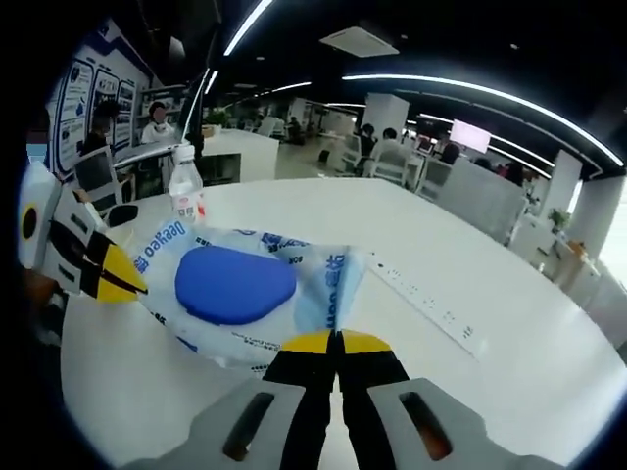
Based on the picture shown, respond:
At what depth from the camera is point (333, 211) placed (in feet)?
1.796

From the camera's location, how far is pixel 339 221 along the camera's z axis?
1.653ft

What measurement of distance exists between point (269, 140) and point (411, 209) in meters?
1.652

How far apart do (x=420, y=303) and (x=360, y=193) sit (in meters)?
0.510

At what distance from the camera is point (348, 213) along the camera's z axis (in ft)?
1.821

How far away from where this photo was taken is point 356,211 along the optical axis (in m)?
0.575

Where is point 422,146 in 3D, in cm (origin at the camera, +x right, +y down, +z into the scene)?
(154.0, -160.5, 309.1)

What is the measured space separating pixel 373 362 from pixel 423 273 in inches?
13.50

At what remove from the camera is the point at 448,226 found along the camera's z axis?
2.070 feet

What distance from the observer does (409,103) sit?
410.8cm

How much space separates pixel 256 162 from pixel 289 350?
6.770 feet

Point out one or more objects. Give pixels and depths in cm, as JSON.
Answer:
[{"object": "wipes pack", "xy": [244, 295], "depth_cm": 13.9}]

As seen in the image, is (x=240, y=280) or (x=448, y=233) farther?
(x=448, y=233)

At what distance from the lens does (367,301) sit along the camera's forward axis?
0.968ft

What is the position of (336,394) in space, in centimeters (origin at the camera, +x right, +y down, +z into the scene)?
(0.3, 15.7, 16.9)

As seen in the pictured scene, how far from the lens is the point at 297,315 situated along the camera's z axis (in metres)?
0.139

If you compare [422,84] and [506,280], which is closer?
[506,280]

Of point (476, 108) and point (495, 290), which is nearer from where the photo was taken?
point (495, 290)
